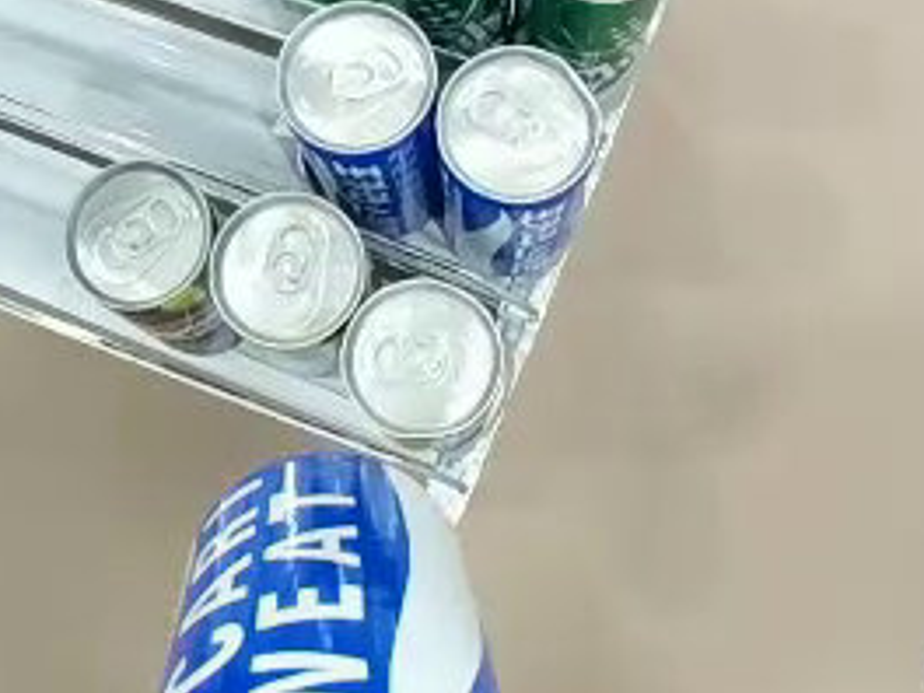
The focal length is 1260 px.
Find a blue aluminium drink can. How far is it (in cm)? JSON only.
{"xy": [523, 120], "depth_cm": 38.3}
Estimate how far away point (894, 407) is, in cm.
50.4
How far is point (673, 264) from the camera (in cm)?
51.6
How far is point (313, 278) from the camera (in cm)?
40.5
